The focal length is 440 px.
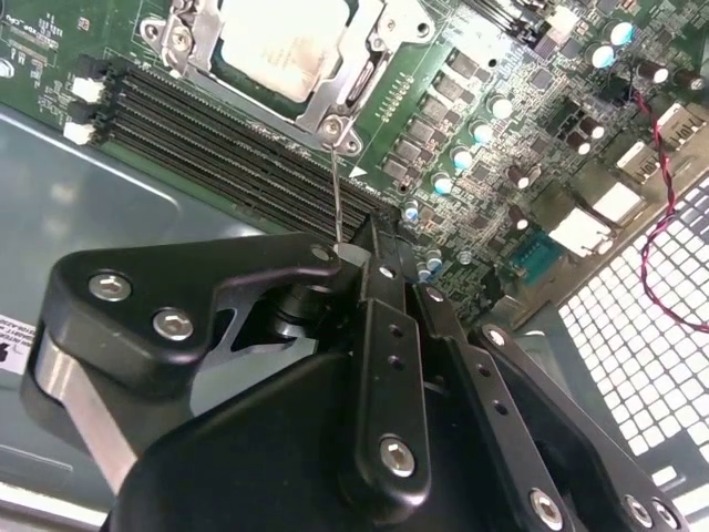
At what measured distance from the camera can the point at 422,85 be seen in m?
0.18

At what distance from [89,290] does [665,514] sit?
0.11 m

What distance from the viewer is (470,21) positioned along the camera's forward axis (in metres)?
0.17

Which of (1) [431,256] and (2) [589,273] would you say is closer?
(2) [589,273]

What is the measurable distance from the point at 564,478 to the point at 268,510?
65mm

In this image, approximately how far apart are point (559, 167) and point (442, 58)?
2.98 inches

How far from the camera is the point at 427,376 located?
10.0 cm

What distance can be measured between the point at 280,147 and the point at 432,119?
0.226ft

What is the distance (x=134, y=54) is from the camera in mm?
182

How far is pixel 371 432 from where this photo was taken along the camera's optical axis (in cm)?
6.4

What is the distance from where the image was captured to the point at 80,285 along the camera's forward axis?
67 mm

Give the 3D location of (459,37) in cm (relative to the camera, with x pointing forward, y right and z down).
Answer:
(17.4, 4.3, -9.1)

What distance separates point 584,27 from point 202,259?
0.17m

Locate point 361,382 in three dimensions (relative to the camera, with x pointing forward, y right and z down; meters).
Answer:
(0.074, 0.002, 0.020)

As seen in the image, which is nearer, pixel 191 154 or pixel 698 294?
pixel 698 294

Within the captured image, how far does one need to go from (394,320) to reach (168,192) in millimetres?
160

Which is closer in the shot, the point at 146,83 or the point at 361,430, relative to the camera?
the point at 361,430

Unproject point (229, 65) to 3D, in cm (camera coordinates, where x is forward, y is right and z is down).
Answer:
(17.8, -5.0, -8.1)

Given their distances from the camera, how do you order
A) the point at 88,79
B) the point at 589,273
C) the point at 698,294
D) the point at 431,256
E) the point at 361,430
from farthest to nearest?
the point at 431,256 > the point at 589,273 > the point at 88,79 > the point at 698,294 > the point at 361,430

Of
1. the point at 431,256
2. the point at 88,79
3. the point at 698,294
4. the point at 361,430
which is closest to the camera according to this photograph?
the point at 361,430

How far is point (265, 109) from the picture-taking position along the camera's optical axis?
189 millimetres

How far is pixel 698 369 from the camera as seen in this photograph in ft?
0.45

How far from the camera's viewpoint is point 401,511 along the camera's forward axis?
0.06m
